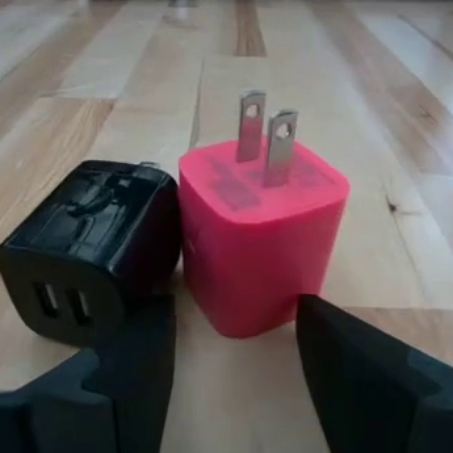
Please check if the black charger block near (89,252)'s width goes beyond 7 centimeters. no
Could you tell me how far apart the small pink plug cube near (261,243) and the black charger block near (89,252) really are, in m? 0.036 meters
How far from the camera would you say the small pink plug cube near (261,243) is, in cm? 8.9 centimeters
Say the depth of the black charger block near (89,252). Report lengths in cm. 8.8 centimeters
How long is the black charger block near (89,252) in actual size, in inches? 2.0 inches
